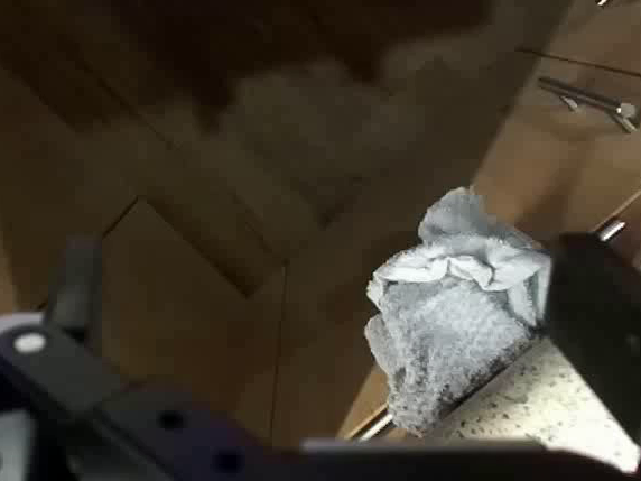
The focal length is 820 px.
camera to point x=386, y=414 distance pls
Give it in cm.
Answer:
55.2 cm or so.
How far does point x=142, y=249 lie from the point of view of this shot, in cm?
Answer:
Looks like 103.4 cm.
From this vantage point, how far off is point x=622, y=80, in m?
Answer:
0.752 m, roughly.
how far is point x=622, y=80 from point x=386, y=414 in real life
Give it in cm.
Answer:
Approximately 38.5 cm.
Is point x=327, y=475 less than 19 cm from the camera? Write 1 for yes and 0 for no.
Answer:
1
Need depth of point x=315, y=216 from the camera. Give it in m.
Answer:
Maybe 1.272 m.
